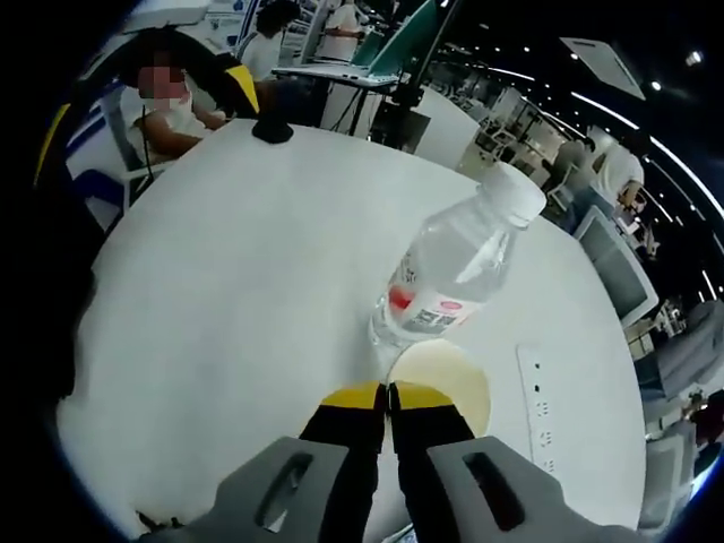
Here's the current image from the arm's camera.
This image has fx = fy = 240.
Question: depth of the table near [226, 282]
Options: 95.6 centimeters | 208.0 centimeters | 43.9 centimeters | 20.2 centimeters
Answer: 20.2 centimeters

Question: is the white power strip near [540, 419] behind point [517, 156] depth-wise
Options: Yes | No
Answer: No

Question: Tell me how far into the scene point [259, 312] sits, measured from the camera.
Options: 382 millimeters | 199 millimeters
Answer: 199 millimeters

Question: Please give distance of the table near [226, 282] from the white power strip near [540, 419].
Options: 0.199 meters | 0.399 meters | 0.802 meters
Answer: 0.399 meters

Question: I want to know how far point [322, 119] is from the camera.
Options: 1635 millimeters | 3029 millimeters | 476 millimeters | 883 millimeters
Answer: 1635 millimeters

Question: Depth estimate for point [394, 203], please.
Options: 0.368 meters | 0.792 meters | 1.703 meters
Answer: 0.368 meters

